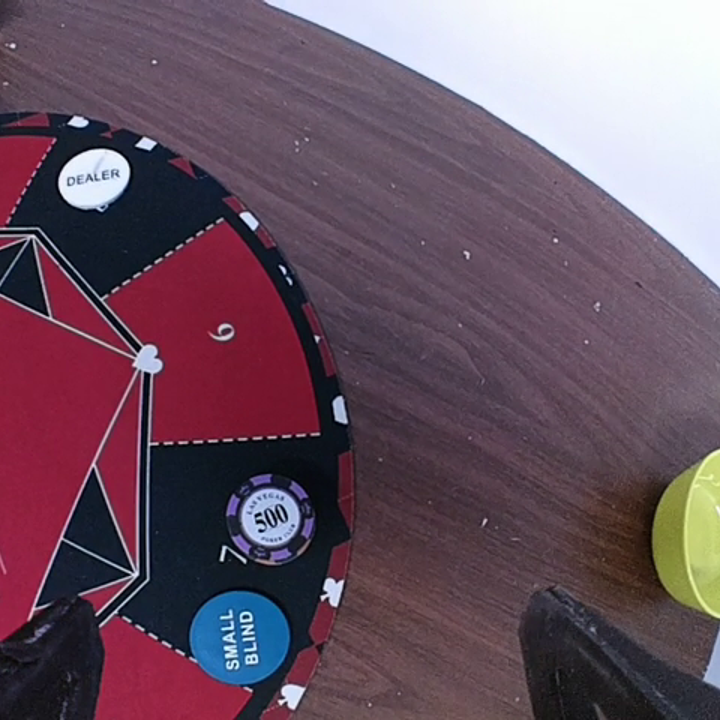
How far forward until the jaws are level with the yellow bowl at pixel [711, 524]?
A: 0.63 metres B: 0.30 metres C: 0.14 metres
Answer:
C
Which ways, and how much each, should the gripper shift so its fingertips land on the blue button?
A: right: 0.03 metres, then down: 0.12 metres, then forward: 0.09 metres B: left: 0.03 metres, then up: 0.12 metres, then forward: 0.09 metres C: left: 0.03 metres, then down: 0.12 metres, then forward: 0.09 metres D: right: 0.03 metres, then up: 0.12 metres, then forward: 0.09 metres
Answer:
C
State whether the yellow bowl appears left or right of the gripper.
A: left B: right
Answer:
B
